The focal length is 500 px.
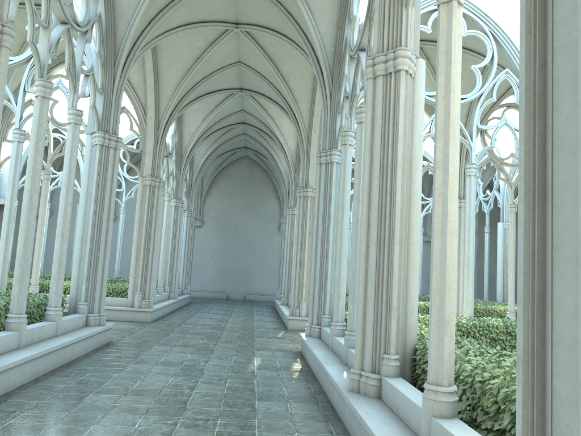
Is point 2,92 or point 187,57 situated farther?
point 187,57

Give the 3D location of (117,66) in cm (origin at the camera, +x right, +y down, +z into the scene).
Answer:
(-346, -303, 1003)

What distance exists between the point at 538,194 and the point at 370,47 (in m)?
5.88

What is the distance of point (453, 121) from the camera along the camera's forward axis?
393 cm

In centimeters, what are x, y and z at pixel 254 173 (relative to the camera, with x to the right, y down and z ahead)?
(-198, -245, 2767)

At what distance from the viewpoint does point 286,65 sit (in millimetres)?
13907

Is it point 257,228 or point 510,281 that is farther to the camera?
point 257,228

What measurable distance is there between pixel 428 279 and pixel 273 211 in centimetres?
932

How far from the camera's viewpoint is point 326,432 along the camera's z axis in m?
5.07

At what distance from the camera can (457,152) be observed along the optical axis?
156 inches

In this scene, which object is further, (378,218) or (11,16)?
(11,16)

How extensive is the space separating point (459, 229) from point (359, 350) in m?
10.5

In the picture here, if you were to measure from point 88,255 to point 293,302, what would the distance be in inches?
260

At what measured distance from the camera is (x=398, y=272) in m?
5.23

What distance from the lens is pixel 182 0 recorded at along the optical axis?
1047cm

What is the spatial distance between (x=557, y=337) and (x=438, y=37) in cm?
289

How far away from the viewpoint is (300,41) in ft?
36.4

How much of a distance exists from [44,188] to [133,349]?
730 cm

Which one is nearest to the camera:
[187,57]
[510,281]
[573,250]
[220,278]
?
[573,250]

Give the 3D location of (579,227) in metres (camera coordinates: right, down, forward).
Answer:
(1.00, 0.03, 1.74)

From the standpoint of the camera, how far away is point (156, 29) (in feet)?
35.3

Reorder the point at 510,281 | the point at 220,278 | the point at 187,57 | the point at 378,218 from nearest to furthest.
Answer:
the point at 378,218
the point at 187,57
the point at 510,281
the point at 220,278

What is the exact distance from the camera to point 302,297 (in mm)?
14312
